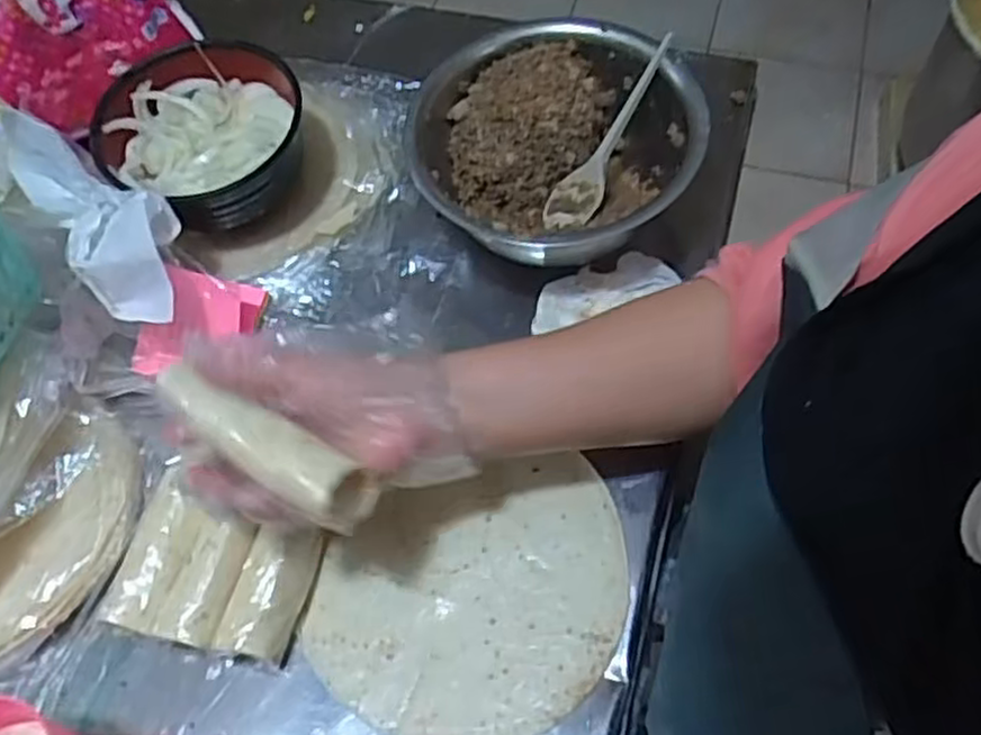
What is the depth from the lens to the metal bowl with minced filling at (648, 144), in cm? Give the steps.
Edges: (403, 142), (708, 142)
Real size across the view ≈ 21.1 cm
Apparent size = 708 − 403 = 305 px
Focal length ≈ 820 px
Depth = focal length × real size / apparent size = 820 × 21.1 / 305 = 56.7 cm
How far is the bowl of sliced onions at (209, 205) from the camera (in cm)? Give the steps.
Edges: (89, 136), (302, 136)
Real size across the view ≈ 15.2 cm
Apparent size = 302 − 89 = 213 px
Depth = focal length × real size / apparent size = 820 × 15.2 / 213 = 58.5 cm
